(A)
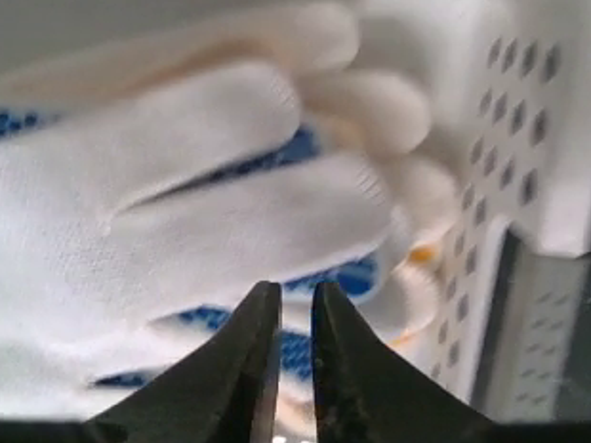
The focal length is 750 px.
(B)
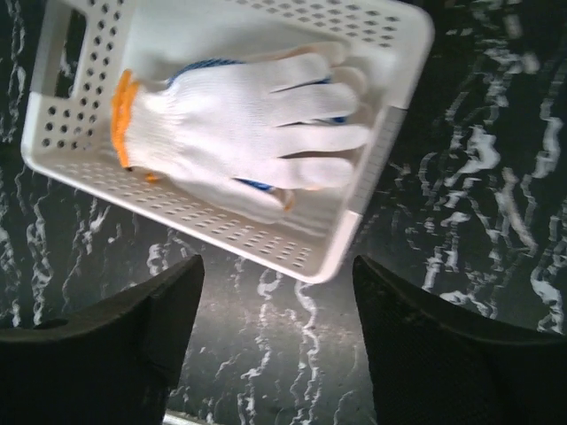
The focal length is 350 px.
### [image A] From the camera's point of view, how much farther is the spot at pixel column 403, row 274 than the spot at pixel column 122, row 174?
5.0 cm

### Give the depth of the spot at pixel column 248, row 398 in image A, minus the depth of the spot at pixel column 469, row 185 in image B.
-22.8 cm

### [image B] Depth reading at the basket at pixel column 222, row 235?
29.4 cm

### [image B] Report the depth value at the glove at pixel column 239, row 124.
28.8 cm

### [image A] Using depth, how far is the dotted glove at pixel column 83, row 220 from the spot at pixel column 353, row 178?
7.2 cm

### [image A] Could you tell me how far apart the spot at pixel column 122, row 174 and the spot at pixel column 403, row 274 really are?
9.6 cm

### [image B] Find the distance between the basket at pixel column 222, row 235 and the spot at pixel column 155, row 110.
13.3 cm

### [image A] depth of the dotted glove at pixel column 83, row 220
18.5 cm

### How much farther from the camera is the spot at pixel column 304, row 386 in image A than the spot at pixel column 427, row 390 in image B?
14.4 cm

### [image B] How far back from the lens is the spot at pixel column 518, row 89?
29.8 cm

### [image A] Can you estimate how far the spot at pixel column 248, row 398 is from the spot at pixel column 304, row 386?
13.4 cm

